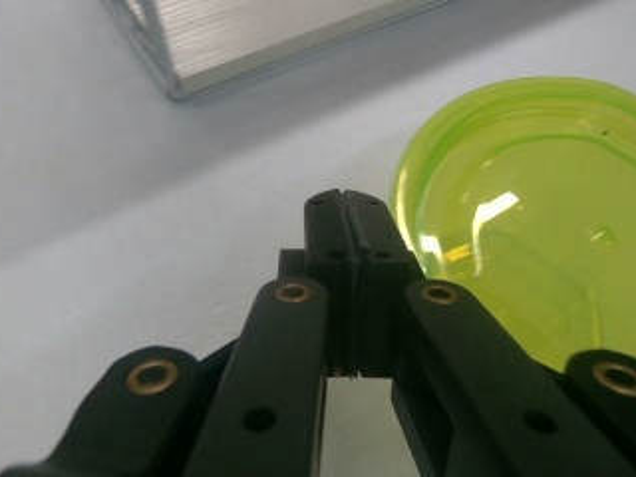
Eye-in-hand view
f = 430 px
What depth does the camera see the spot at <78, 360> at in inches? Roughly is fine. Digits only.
5

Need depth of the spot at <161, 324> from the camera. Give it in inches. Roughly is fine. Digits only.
6

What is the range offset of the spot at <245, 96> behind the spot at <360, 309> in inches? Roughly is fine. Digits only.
5

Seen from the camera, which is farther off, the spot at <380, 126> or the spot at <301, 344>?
spot at <380, 126>

